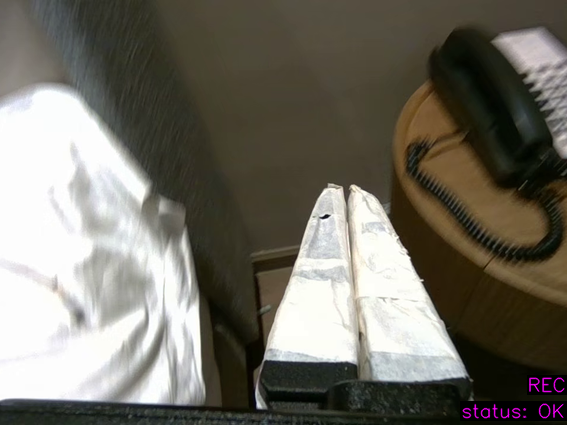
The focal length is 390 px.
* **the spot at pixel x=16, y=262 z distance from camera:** 33.9 cm
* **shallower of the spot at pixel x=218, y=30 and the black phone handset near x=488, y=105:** the black phone handset near x=488, y=105
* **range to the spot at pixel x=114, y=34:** 37.3 cm
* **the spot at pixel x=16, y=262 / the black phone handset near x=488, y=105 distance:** 48.6 cm
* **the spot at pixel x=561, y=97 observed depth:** 40.1 cm
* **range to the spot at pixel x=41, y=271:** 34.2 cm
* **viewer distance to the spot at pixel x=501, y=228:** 36.2 cm
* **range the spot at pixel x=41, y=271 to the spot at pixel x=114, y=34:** 22.8 cm
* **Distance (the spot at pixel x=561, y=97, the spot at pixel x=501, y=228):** 17.4 cm
